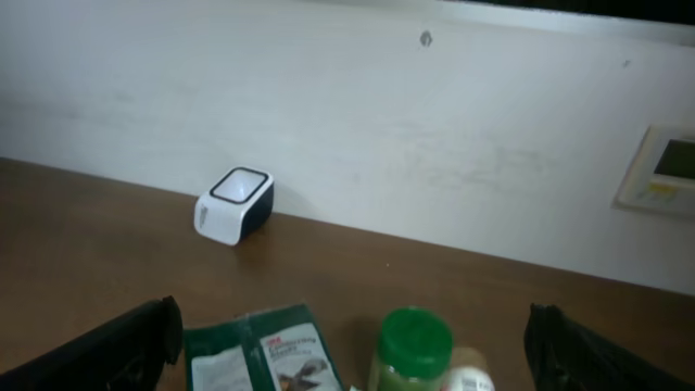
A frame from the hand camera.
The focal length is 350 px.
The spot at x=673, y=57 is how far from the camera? Approx. 47.6 cm
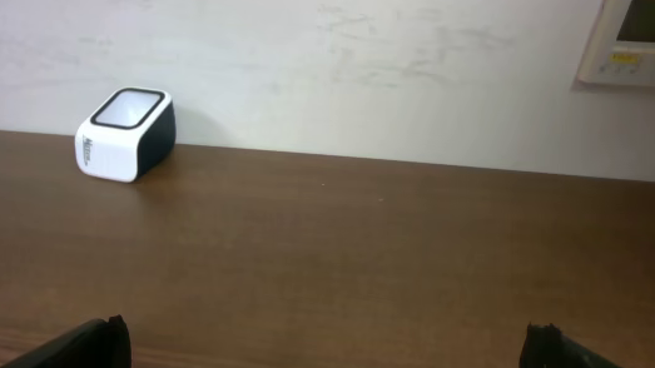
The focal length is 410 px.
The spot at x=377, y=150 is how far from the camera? Approx. 63.1 cm
